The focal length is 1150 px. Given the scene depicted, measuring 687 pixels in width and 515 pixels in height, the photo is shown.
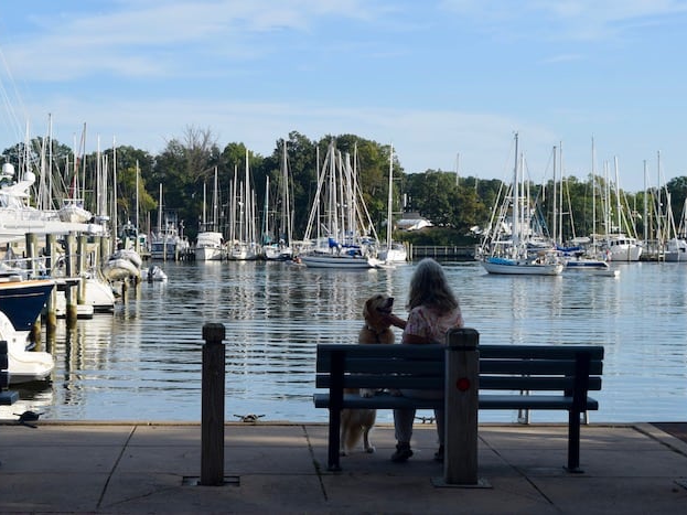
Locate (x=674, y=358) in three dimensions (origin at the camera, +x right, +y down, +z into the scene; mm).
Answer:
(8644, 2651, 30039)

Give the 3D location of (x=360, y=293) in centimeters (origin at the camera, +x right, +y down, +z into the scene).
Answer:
(93, 204, 6462)

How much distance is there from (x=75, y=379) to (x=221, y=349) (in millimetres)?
16786

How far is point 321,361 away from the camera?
9.09 meters

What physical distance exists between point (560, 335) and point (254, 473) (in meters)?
30.1

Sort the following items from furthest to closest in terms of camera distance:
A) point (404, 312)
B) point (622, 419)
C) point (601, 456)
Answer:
point (404, 312) > point (622, 419) > point (601, 456)

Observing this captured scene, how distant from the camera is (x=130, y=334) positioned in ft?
120

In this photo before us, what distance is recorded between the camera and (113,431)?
34.8 ft

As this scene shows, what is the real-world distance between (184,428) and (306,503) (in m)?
3.06

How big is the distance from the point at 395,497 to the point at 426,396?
120 centimetres

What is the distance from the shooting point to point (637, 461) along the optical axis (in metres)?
9.60

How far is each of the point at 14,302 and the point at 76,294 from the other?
10.6 meters

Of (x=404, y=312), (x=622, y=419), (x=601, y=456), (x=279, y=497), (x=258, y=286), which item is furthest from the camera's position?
(x=258, y=286)

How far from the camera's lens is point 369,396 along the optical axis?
976cm

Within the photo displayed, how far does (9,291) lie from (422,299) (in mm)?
24320

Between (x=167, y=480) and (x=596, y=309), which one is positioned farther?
(x=596, y=309)

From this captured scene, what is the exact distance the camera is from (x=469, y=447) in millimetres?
8575

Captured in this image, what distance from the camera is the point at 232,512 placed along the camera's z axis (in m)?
7.77

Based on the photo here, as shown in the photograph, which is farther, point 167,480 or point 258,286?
point 258,286

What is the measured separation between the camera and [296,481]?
8716 mm

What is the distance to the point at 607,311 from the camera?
51114 millimetres

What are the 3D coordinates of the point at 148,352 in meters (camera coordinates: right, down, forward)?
(-5.17, 2.51, 30.63)

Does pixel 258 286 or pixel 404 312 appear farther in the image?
pixel 258 286
